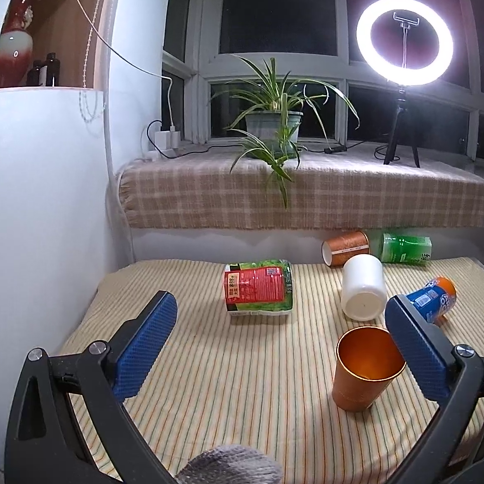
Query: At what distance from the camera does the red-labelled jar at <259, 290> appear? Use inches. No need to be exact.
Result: 13 in
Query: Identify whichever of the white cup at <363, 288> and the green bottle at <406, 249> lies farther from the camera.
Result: the green bottle
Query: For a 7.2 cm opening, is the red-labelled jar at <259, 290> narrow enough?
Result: no
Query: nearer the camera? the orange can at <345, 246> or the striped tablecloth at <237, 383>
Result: the striped tablecloth
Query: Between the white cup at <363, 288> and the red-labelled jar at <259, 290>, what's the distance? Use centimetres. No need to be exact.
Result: 15 cm
